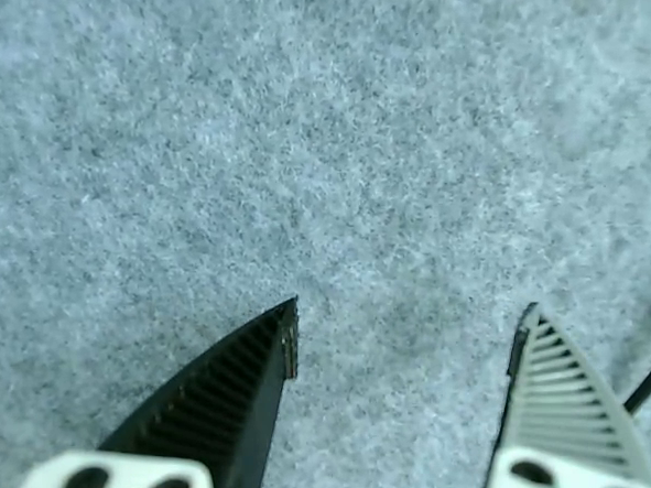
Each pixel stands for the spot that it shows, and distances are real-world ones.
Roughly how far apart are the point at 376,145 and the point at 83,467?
8.9 centimetres

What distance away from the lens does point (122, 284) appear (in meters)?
0.127

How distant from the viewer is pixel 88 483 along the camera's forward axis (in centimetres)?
7.1

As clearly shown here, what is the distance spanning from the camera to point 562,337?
0.335 feet

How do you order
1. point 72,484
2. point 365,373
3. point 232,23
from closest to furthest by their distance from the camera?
1. point 72,484
2. point 232,23
3. point 365,373

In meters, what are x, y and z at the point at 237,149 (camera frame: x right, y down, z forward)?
(-0.021, -0.023, 0.120)

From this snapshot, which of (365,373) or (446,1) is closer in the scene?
(446,1)

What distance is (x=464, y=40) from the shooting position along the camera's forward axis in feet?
0.381

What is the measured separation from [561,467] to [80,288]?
0.113 meters

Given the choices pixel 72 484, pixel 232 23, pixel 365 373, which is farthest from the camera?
pixel 365 373

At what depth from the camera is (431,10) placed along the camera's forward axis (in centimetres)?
11.4

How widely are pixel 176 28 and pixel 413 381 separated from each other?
0.107 metres

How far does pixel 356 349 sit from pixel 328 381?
0.012 m

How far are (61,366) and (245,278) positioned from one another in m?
0.055

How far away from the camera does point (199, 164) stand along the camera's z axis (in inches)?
4.74

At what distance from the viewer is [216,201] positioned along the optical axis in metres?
0.123

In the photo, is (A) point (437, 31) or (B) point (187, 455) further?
(A) point (437, 31)

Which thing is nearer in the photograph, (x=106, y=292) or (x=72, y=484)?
(x=72, y=484)

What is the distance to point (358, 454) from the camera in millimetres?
144

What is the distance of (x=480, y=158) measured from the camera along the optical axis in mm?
123

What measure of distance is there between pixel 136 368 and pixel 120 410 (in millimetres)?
14

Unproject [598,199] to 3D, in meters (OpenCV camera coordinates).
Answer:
(0.069, -0.011, 0.127)

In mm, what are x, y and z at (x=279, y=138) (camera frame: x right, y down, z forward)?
(-11, -25, 120)
